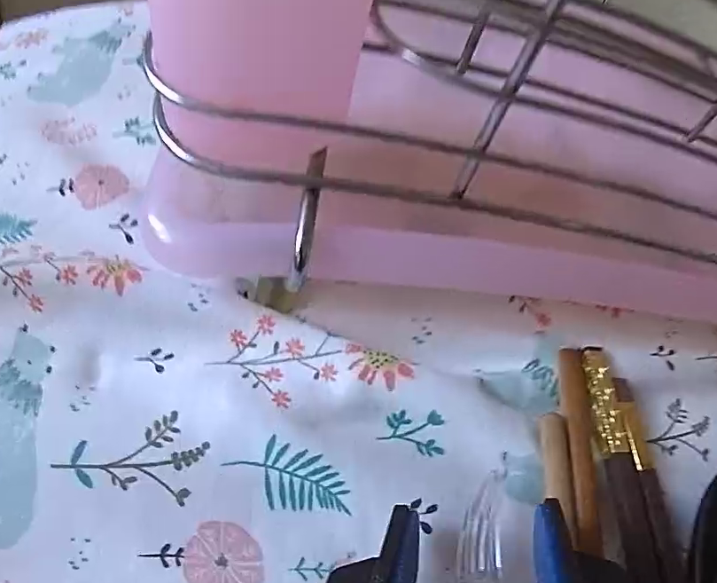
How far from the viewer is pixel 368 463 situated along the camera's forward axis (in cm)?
13.6

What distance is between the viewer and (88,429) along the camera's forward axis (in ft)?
0.438

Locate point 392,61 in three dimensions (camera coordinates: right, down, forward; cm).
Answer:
(0.8, -7.5, 16.8)

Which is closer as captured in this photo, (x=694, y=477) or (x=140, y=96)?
(x=694, y=477)

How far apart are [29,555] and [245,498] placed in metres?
0.063

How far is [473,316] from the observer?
166mm

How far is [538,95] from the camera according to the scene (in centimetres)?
17.4

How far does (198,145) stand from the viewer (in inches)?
5.25

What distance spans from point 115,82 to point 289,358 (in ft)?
0.480

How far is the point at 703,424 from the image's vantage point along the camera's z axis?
0.157m

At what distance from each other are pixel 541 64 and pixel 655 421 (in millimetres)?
136

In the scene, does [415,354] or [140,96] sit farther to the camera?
[140,96]

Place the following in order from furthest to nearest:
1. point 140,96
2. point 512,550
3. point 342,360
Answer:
point 140,96 > point 342,360 > point 512,550

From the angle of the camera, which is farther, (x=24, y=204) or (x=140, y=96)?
(x=140, y=96)

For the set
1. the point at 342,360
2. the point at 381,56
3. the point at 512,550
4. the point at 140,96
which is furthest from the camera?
the point at 140,96

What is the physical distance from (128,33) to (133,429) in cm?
18.4

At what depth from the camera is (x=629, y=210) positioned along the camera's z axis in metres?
0.151

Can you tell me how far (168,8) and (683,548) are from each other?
0.199 m

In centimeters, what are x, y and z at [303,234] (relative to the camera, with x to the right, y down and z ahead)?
(-1.4, -1.4, 13.3)

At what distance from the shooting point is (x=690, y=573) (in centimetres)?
11.5

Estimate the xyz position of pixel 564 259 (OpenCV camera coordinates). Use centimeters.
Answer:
(5.6, -1.0, 14.4)

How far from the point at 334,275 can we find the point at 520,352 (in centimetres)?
6.3

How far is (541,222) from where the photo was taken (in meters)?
0.141
